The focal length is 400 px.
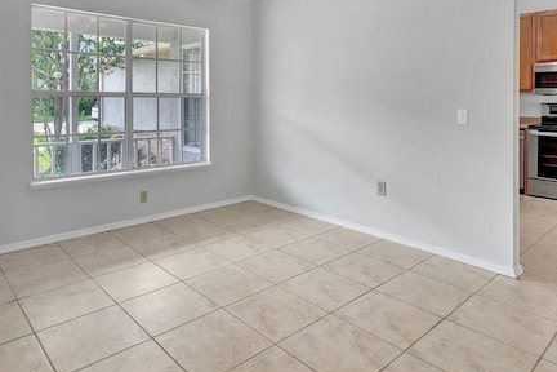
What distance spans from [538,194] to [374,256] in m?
3.35

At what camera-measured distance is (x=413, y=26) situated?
3.50 meters

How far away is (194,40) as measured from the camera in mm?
4594

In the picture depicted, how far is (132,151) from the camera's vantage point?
415cm

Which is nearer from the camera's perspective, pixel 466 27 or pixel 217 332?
pixel 217 332

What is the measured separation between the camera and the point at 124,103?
13.3 ft

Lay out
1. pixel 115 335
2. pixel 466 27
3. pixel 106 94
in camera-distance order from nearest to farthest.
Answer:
pixel 115 335, pixel 466 27, pixel 106 94

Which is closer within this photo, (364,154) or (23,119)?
(23,119)

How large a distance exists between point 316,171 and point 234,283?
194cm

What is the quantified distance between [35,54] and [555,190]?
6166 millimetres

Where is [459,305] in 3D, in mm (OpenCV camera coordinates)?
(1152, 757, 2680)

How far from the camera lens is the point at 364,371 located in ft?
6.58

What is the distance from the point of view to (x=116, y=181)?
13.2 ft

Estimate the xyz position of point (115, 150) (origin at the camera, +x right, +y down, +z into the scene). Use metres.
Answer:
(-1.70, -0.37, 4.07)

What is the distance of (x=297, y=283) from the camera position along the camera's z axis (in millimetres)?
2943

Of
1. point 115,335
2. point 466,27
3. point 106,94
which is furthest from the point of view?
point 106,94

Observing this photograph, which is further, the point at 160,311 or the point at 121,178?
the point at 121,178

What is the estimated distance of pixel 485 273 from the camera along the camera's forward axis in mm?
3201

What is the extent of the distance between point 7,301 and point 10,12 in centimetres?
233

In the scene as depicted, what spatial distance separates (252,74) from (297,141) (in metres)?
1.15

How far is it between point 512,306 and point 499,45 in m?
1.83

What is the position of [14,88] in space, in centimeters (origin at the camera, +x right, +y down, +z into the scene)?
(-226, -83, 328)

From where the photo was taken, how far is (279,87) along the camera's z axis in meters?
4.78
